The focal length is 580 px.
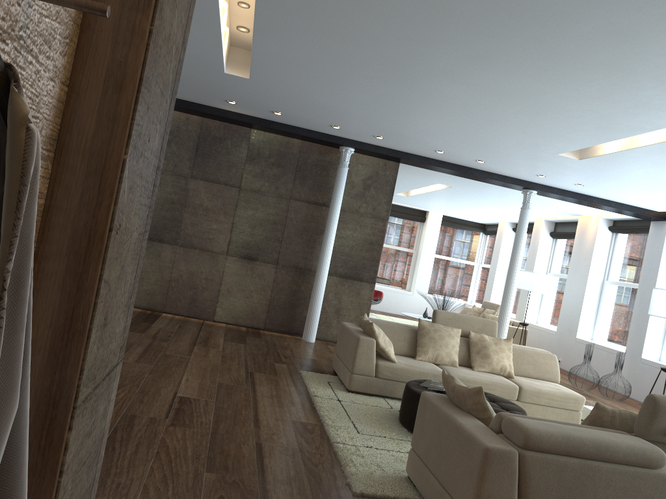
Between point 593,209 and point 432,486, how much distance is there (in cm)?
825

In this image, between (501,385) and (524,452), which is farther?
(501,385)

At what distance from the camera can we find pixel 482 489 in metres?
2.78

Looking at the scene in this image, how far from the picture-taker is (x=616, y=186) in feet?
25.7

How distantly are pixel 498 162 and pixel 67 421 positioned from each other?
7.54m

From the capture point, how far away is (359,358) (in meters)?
5.70

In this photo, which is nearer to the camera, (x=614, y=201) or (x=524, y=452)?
(x=524, y=452)

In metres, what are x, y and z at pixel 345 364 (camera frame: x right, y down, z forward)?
(0.13, 1.20, 6.03)

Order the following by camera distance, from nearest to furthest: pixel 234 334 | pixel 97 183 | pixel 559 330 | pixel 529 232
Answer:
pixel 97 183
pixel 234 334
pixel 559 330
pixel 529 232

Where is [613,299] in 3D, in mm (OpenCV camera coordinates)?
(5156, 914, 10597)

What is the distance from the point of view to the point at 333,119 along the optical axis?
7.26m

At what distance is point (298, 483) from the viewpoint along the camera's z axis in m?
3.35

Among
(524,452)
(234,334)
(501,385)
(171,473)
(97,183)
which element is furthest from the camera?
(234,334)

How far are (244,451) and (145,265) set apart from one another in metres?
5.20

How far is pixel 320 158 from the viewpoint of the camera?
8658 mm

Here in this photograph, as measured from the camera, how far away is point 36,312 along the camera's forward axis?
0.91m

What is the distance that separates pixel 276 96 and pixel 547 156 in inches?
131

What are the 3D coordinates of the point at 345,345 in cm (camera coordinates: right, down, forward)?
(13, 103, 620)

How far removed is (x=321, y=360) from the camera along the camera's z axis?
7.21m

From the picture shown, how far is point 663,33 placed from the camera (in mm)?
3381

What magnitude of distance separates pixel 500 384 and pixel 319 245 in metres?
3.65

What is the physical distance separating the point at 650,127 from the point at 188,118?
19.4 feet

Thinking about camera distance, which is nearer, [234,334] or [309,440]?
[309,440]
